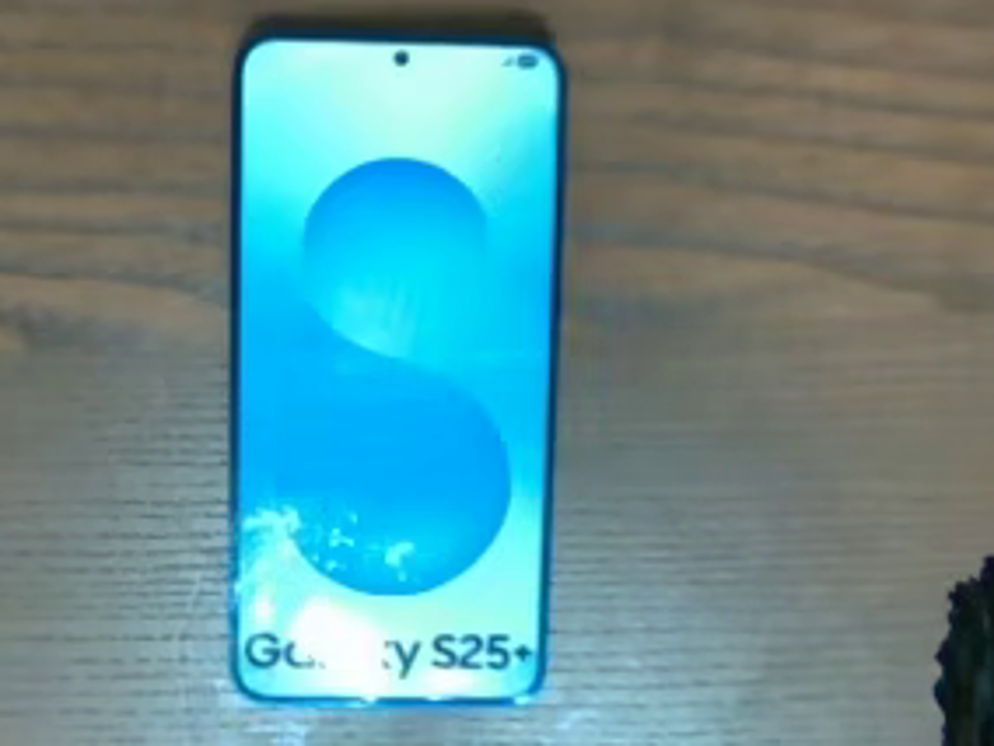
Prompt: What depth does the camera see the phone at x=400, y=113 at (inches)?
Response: Somewhere near 10 inches.

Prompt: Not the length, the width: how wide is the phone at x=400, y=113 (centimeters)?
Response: Maybe 7 centimeters.

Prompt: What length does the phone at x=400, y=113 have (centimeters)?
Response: Approximately 16 centimeters.

